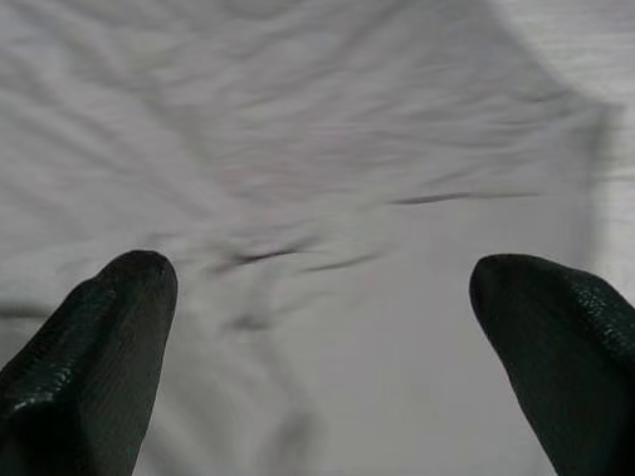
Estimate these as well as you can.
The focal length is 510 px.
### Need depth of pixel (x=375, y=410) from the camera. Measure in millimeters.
281 millimeters

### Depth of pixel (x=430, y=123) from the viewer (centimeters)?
54.0 centimeters

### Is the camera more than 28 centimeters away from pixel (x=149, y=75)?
yes

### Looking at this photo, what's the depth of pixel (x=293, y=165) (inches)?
18.9 inches

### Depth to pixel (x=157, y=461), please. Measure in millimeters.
225 millimeters

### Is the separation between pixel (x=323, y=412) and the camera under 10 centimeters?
no

